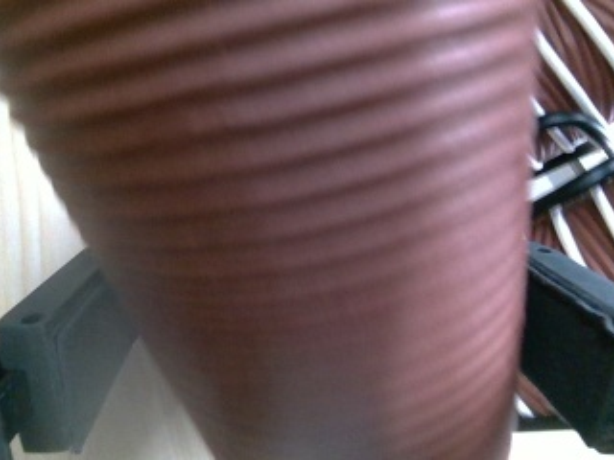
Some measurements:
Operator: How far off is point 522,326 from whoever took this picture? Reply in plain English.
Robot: Point 522,326 lies at roughly 84 millimeters from the camera.
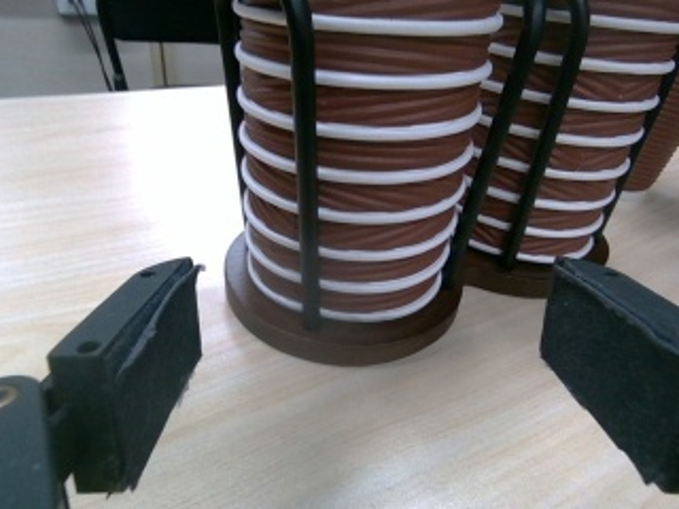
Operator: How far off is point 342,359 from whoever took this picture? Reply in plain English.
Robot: Point 342,359 lies at roughly 173 millimeters from the camera.
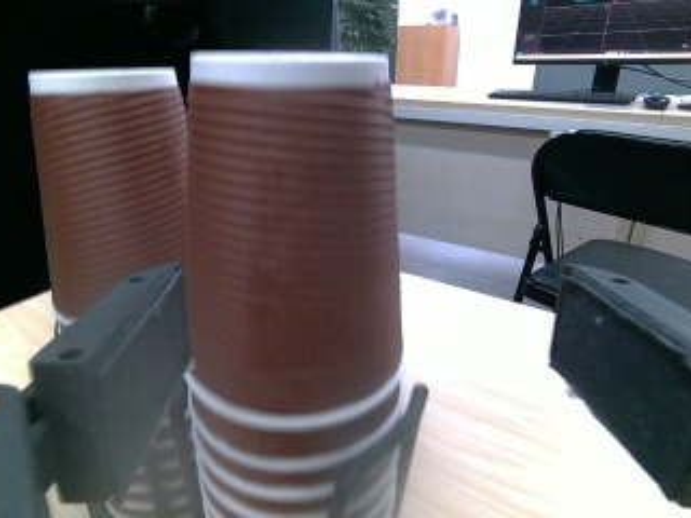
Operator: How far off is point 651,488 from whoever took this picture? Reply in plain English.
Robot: Point 651,488 lies at roughly 306 millimeters from the camera.
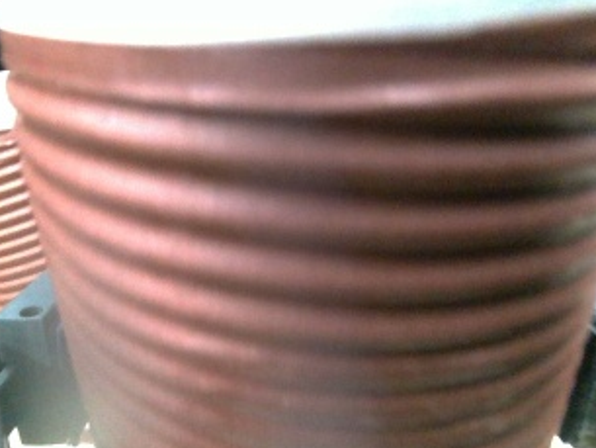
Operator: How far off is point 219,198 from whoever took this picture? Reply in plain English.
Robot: Point 219,198 lies at roughly 45 millimeters from the camera.
